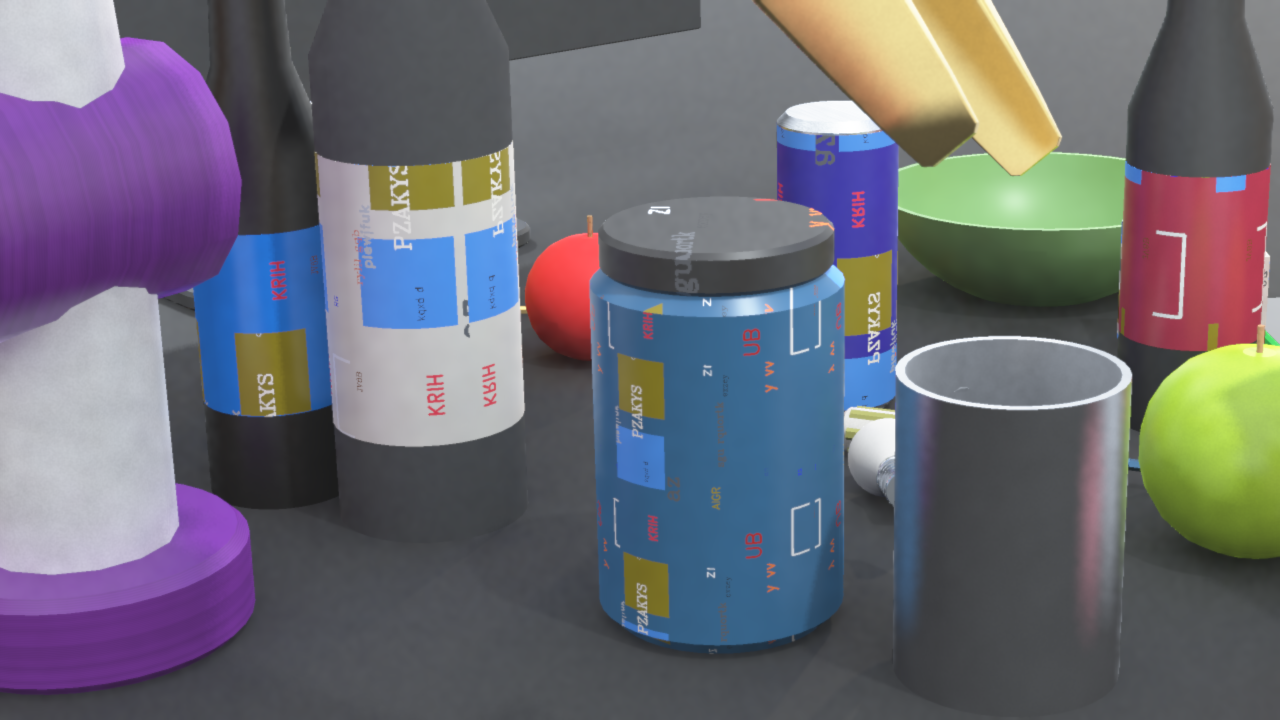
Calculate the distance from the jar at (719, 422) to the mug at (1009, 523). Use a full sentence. As the crow flies, the jar at (719, 422) to the mug at (1009, 523) is 10.2 cm.
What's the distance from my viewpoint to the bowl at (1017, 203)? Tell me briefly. The bowl at (1017, 203) sits 125.8 cm from the camera.
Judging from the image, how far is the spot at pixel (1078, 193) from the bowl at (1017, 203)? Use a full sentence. The distance from the spot at pixel (1078, 193) to the bowl at (1017, 203) is 3.4 cm.
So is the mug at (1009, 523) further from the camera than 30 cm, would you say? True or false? True.
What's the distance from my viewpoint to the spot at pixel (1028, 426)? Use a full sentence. The spot at pixel (1028, 426) lies at roughly 70.0 cm from the camera.
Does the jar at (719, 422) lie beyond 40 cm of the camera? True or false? True.
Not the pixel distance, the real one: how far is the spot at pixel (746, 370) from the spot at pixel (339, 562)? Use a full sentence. The real-world distance between the spot at pixel (746, 370) and the spot at pixel (339, 562) is approximately 20.7 cm.
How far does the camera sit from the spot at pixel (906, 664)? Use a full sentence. Measured from the camera, the spot at pixel (906, 664) is 75.0 cm away.
